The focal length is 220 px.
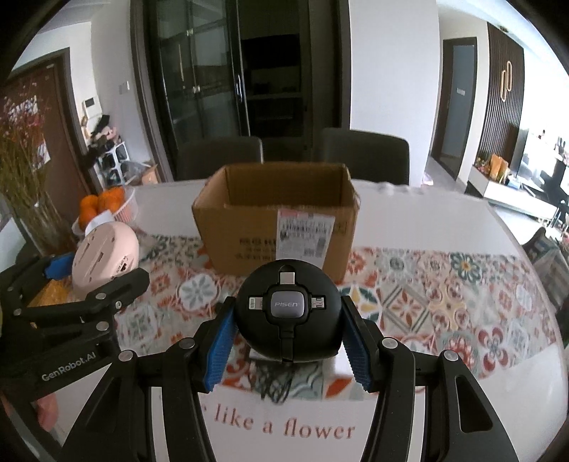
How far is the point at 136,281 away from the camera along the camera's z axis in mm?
119

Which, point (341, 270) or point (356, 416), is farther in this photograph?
point (341, 270)

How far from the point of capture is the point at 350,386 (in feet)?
0.796

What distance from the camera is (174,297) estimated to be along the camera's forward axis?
0.363m

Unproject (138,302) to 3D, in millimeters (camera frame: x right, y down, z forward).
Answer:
(-295, 115, 352)

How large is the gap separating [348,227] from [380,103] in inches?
51.07

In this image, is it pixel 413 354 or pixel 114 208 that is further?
pixel 114 208

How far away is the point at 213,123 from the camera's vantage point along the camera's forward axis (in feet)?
4.699

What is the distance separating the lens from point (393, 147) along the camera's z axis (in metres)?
0.709

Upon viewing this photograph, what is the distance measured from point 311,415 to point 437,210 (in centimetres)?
59.8

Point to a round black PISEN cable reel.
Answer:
(287, 316)

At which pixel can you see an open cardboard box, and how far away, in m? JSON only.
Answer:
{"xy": [277, 220], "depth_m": 0.290}

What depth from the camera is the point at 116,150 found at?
1.354 m

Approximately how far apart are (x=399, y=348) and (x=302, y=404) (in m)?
0.235

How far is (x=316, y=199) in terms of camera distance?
0.418 m

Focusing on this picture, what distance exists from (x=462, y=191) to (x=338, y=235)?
2.889 meters

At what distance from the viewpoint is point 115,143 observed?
51.83 inches

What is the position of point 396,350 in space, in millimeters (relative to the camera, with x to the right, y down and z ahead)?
(41, 39, 68)

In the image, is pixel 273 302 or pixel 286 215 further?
pixel 286 215
